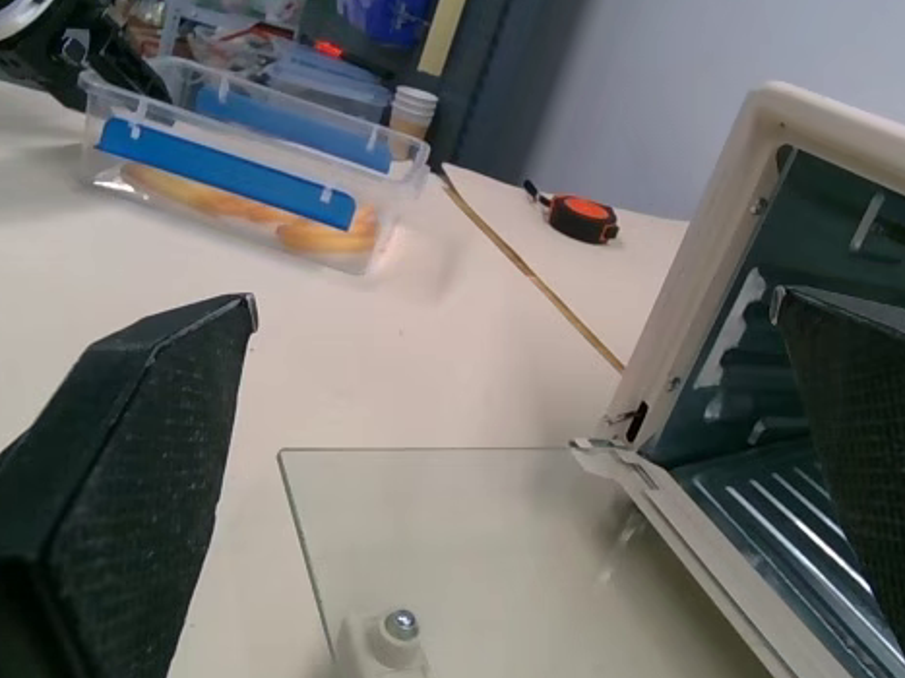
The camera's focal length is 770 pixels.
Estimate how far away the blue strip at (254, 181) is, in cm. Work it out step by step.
Physical span ≈ 14.7 cm
Opposite edges: (103, 132), (354, 214)
Span in the image = sqrt((354 - 103)^2 + (214 - 132)^2) = 264 px
Distance = focal length * physical span / span in the image = 770 * 14.7 / 264 = 42.9 cm
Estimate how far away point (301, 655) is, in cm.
21.4
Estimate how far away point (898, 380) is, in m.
0.074
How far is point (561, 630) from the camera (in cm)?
25.1
